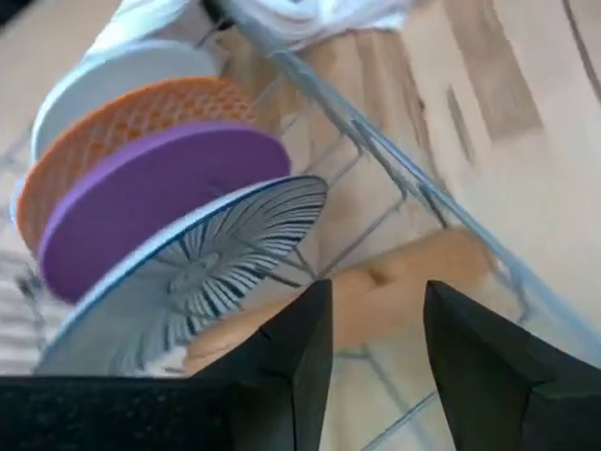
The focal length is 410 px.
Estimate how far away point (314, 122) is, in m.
0.473
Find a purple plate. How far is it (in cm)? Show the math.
Position in the image: (190, 163)
Opposite edges: (39, 261), (256, 130)
Apparent size = sqrt((256 - 39)^2 + (261 - 130)^2) = 253 px
Physical size: about 15.7 cm
Distance from the camera = focal length * physical size / apparent size = 410 * 15.7 / 253 = 25.4 cm
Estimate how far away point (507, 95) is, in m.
0.371
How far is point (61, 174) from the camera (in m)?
0.252
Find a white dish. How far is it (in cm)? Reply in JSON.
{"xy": [104, 79], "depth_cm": 32.4}
